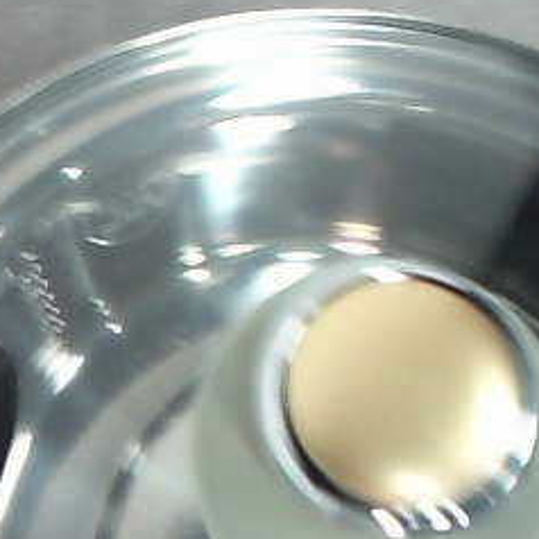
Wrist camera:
The knob appears at a camera distance of 16.4cm.
To fit around the knob, the fingers should spread 4.0cm.
